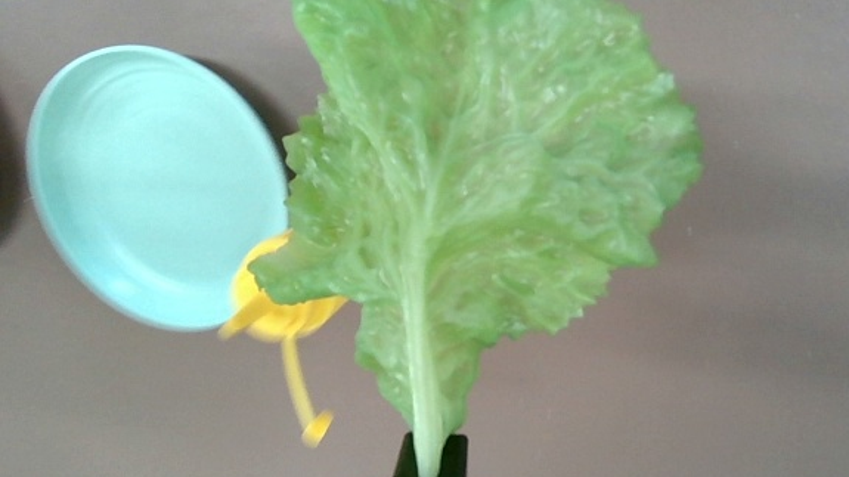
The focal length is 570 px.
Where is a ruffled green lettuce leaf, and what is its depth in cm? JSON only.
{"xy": [473, 185], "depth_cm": 16.1}
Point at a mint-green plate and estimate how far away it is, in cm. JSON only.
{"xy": [148, 185], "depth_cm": 41.1}
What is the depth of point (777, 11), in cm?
30.8
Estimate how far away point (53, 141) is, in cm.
39.9
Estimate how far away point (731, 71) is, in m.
0.322
